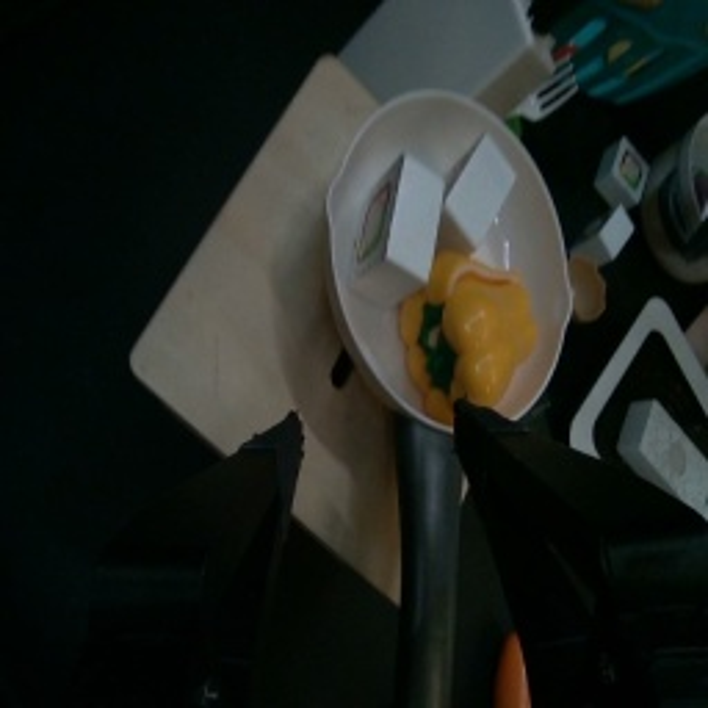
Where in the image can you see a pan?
(385, 167)

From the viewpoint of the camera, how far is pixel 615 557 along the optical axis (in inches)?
2.72
